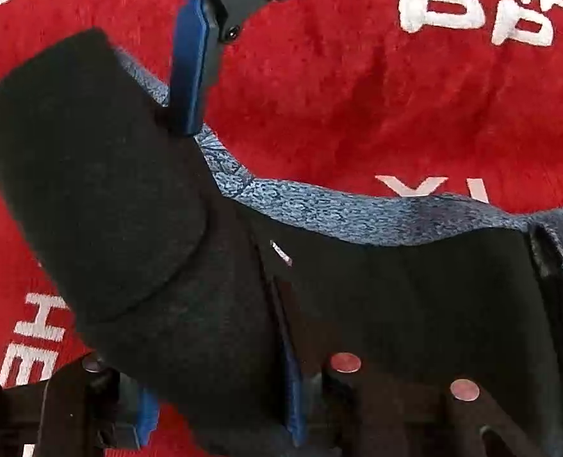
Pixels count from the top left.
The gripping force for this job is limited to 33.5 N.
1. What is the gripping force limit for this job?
33.5 N
2. How far is pixel (75, 434) from the red cloth near (412, 107)?
Approx. 11.5 in
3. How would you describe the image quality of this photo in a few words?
Slightly soft, with dark shadowy areas
4. camera to the red cloth near (412, 107) distance pls
Approx. 11.1 in
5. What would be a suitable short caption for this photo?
Robot gripper parts around black fabric lying on a red cloth with white letters.
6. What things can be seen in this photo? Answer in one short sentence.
A black piece of fabric with a mottled grey-blue fabric edge, a red cloth with white lettering, and dark gripper parts with blue pieces.
